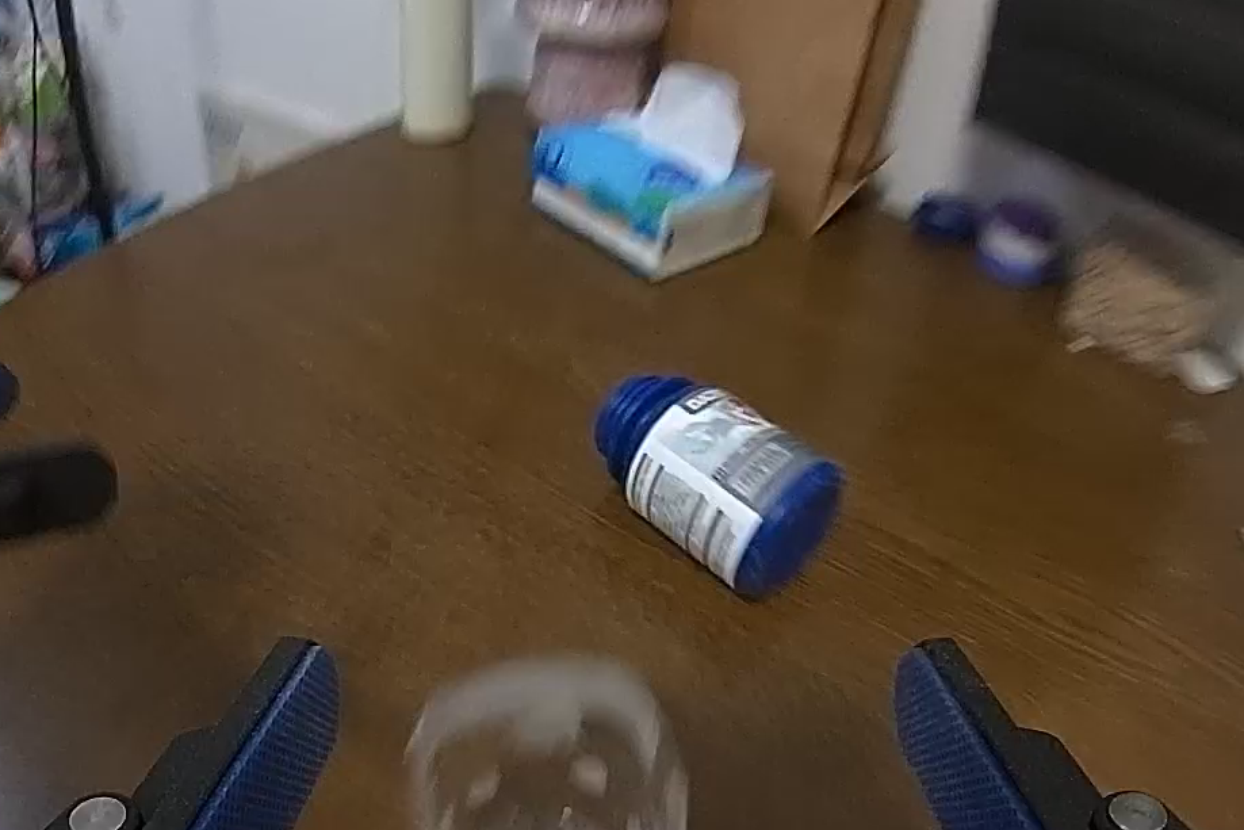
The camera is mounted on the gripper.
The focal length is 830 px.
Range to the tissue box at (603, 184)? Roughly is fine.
52 cm

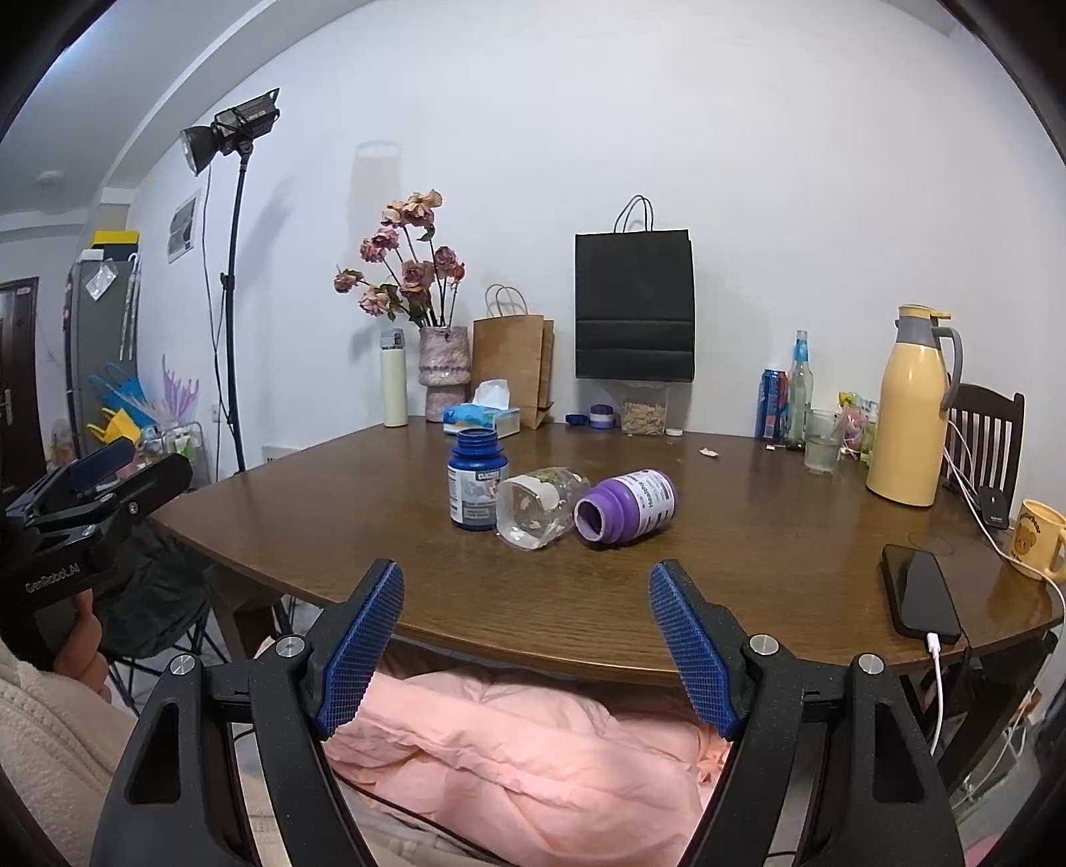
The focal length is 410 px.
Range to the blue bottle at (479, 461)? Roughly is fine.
41 cm

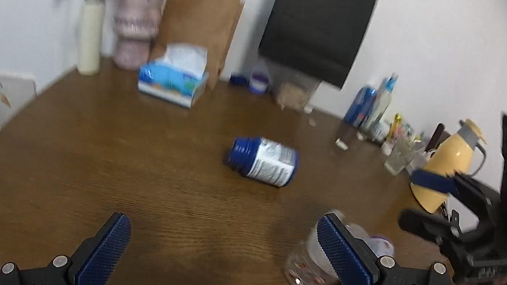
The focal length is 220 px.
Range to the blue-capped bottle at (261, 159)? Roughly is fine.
32 cm

